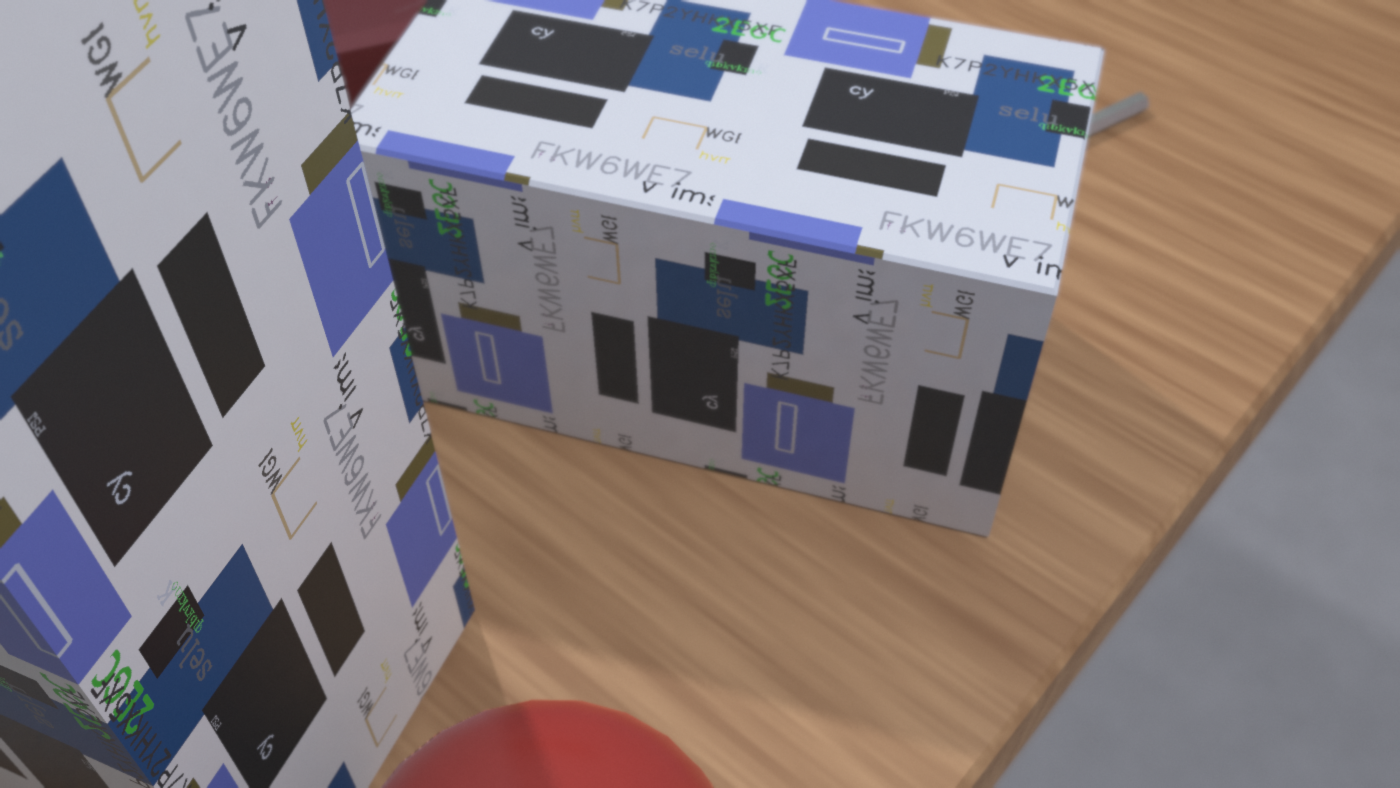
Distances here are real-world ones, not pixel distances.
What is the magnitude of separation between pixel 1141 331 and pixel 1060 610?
0.079 meters

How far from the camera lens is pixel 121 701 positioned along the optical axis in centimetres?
17.2

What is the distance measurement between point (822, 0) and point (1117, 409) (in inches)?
4.30

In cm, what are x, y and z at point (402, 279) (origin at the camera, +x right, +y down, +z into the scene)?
(-5.9, -2.3, 27.8)

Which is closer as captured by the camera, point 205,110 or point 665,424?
point 205,110

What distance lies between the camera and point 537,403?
0.975 feet

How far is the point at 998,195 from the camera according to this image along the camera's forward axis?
0.244 metres

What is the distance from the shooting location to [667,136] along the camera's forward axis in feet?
0.835

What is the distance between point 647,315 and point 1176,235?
14.9 centimetres

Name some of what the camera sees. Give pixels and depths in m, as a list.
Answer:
- box [735, 232]: 0.241 m

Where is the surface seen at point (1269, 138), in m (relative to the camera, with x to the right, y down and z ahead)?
(0.147, -0.066, 0.364)

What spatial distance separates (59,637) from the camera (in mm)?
157

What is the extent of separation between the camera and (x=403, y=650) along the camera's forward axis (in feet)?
0.816

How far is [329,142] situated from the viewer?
177mm

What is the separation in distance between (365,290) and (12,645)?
0.064m

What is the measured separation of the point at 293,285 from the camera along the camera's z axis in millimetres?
179

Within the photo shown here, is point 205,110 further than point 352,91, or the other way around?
point 352,91

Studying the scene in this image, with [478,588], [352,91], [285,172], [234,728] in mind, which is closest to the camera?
[285,172]
